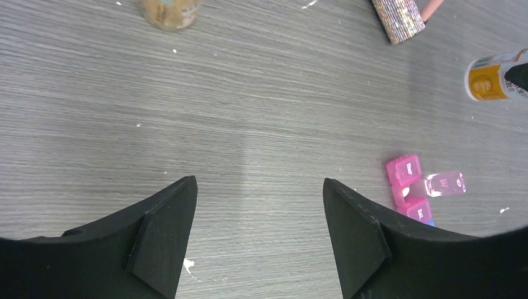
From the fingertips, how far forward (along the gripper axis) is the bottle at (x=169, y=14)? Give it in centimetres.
Around 13.4 cm.
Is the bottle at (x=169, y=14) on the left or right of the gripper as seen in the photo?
Left.
